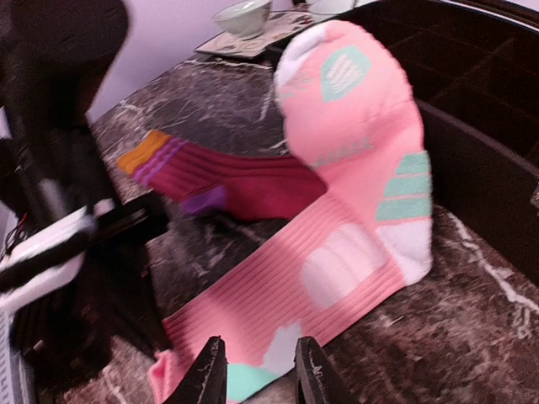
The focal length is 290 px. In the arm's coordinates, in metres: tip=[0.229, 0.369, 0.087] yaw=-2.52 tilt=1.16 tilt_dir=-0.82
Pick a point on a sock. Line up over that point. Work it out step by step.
Sock: at (253, 188)
Spot straight below the gripper: (302, 371)
Offset right in the picture ≈ -0.028 m
Offset up in the picture ≈ 0.144 m
Picture right, in the arm's axes = (cos(yaw), sin(yaw)) = (cos(-2.52), sin(-2.52)) = (-0.813, -0.582)
Picture up, in the arm's axes = (-sin(yaw), cos(yaw)) = (0.582, -0.813)
Move = offset right * picture right + offset up * picture up = -0.028 * (-0.813, -0.582) + 0.144 * (0.582, -0.813) = (0.107, -0.101) m
Target = tip + move = (0.229, 0.369) + (0.107, -0.101) = (0.336, 0.268) m
Length of the move = sqrt(0.107^2 + (-0.101)^2) = 0.147 m
Lined up before moving (within 0.02 m)? 0.147 >= 0.02, so no
